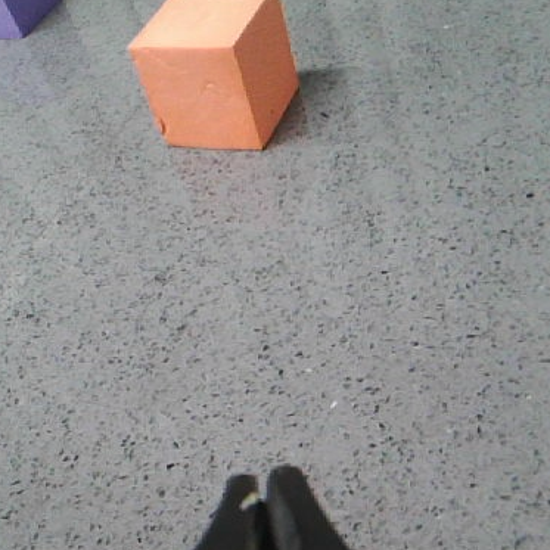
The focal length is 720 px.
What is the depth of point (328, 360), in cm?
27.0
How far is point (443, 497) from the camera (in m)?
0.223
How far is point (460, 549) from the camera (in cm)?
21.2
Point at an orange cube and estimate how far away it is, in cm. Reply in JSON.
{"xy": [216, 68], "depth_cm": 34.6}
